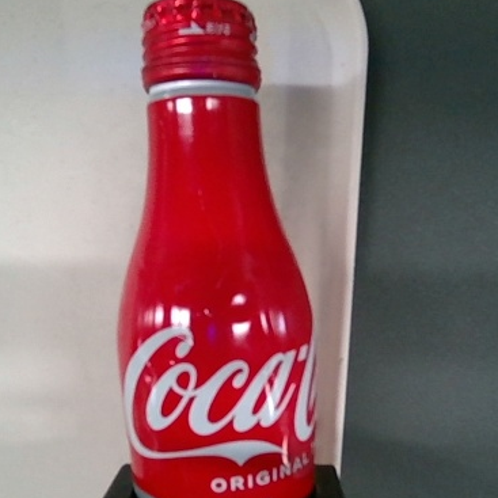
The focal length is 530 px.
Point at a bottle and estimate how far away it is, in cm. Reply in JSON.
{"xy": [216, 345], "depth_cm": 10.8}
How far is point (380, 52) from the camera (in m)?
0.173
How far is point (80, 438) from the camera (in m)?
0.193
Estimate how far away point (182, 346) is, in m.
0.108
